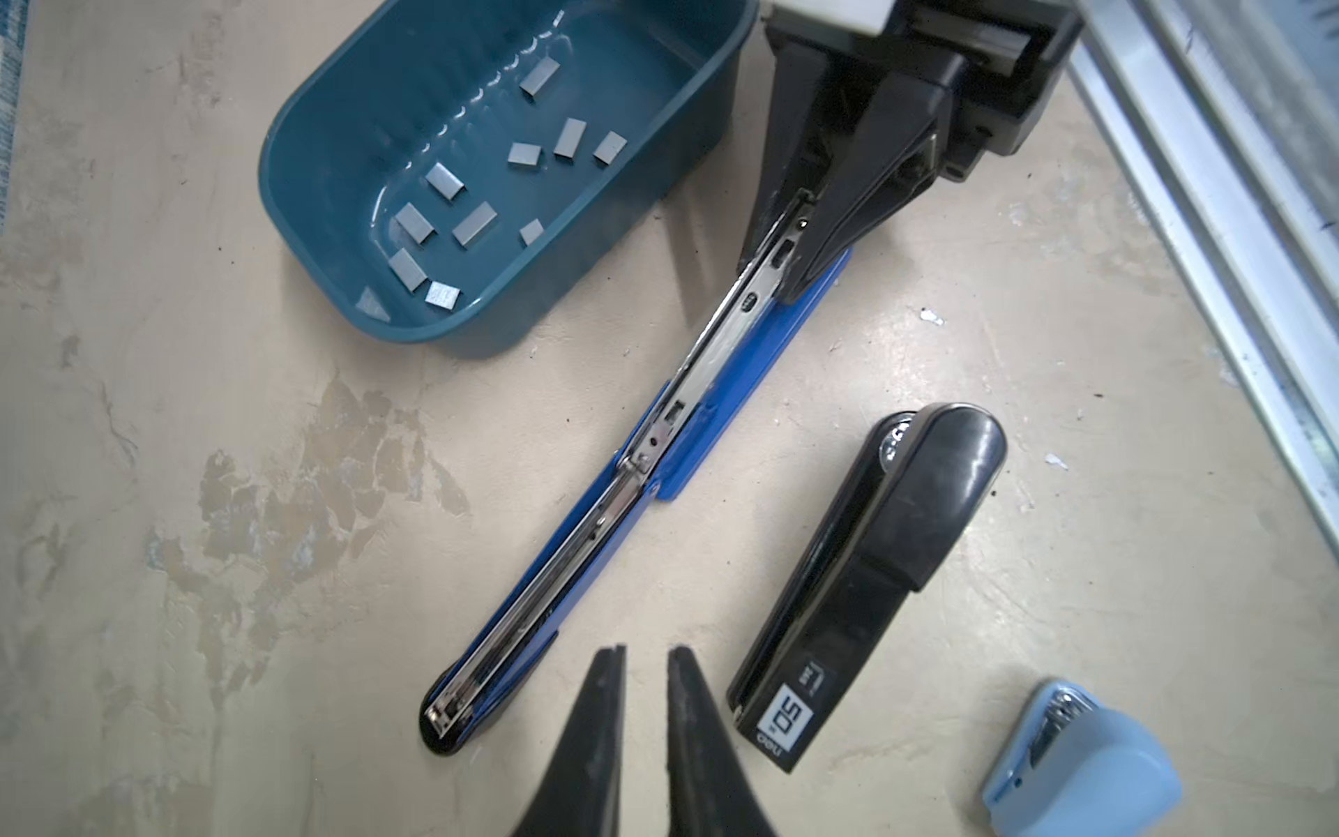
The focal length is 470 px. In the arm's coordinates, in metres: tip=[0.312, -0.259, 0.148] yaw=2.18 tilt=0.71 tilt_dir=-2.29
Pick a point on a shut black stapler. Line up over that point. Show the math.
Shut black stapler: at (870, 586)
Where the gripper would land: (696, 581)
Gap right in the image ≈ 0.067 m
Gap up in the image ≈ 0.005 m
Image right, in the arm's axes = (cos(yaw), sin(yaw)) = (cos(2.18), sin(2.18)) = (-0.572, 0.820)
Image up, in the arm's axes = (-sin(yaw), cos(yaw)) = (-0.820, -0.572)
Move = gap right × image right + gap up × image up = 0.067 × (-0.572, 0.820) + 0.005 × (-0.820, -0.572) = (-0.042, 0.052) m
New position = tip + move = (0.312, -0.259) + (-0.042, 0.052) = (0.270, -0.207) m
Distance to move = √((-0.042)² + 0.052²) = 0.067 m
Already lined up (within 0.02 m)? 0.067 ≥ 0.02, so no
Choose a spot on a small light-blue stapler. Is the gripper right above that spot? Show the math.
Small light-blue stapler: at (1080, 767)
Where the gripper would land: (696, 581)
Gap right in the image ≈ 0.133 m
Gap up in the image ≈ -0.051 m
Image right, in the arm's axes = (cos(yaw), sin(yaw)) = (cos(2.18), sin(2.18)) = (-0.572, 0.820)
Image up, in the arm's axes = (-sin(yaw), cos(yaw)) = (-0.820, -0.572)
Move = gap right × image right + gap up × image up = 0.133 × (-0.572, 0.820) + (-0.051) × (-0.820, -0.572) = (-0.034, 0.138) m
New position = tip + move = (0.312, -0.259) + (-0.034, 0.138) = (0.278, -0.121) m
Distance to move = √((-0.034)² + 0.138²) = 0.142 m
Lined up (within 0.02 m)? 0.142 ≥ 0.02, so no
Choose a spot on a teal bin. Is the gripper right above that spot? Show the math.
Teal bin: at (275, 167)
Where the gripper would land: (696, 581)
Gap right in the image ≈ -0.200 m
Gap up in the image ≈ 0.189 m
Image right, in the arm's axes = (cos(yaw), sin(yaw)) = (cos(2.18), sin(2.18)) = (-0.572, 0.820)
Image up, in the arm's axes = (-sin(yaw), cos(yaw)) = (-0.820, -0.572)
Move = gap right × image right + gap up × image up = -0.200 × (-0.572, 0.820) + 0.189 × (-0.820, -0.572) = (-0.041, -0.272) m
New position = tip + move = (0.312, -0.259) + (-0.041, -0.272) = (0.271, -0.531) m
Distance to move = √((-0.041)² + (-0.272)²) = 0.275 m
Lined up (within 0.02 m)? 0.275 ≥ 0.02, so no
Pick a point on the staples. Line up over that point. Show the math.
Staples: at (473, 225)
Where the gripper would land: (696, 581)
Gap right in the image ≈ -0.123 m
Gap up in the image ≈ 0.185 m
Image right, in the arm's axes = (cos(yaw), sin(yaw)) = (cos(2.18), sin(2.18)) = (-0.572, 0.820)
Image up, in the arm's axes = (-sin(yaw), cos(yaw)) = (-0.820, -0.572)
Move = gap right × image right + gap up × image up = -0.123 × (-0.572, 0.820) + 0.185 × (-0.820, -0.572) = (-0.081, -0.207) m
New position = tip + move = (0.312, -0.259) + (-0.081, -0.207) = (0.231, -0.466) m
Distance to move = √((-0.081)² + (-0.207)²) = 0.222 m
Already lined up (within 0.02 m)? 0.222 ≥ 0.02, so no
